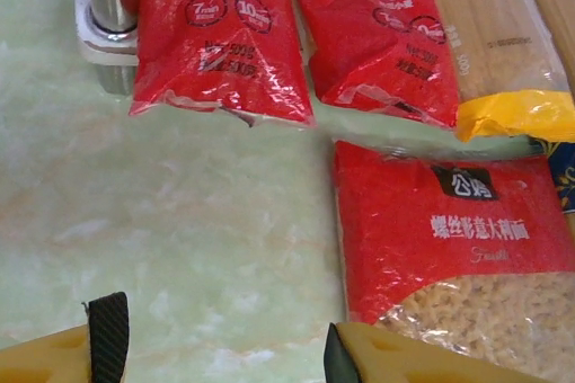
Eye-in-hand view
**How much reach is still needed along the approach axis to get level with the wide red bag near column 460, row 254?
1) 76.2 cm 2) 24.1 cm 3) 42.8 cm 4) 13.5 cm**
4) 13.5 cm

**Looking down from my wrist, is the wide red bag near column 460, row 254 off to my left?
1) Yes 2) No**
2) No

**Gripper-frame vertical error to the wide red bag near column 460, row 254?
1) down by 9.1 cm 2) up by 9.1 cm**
1) down by 9.1 cm

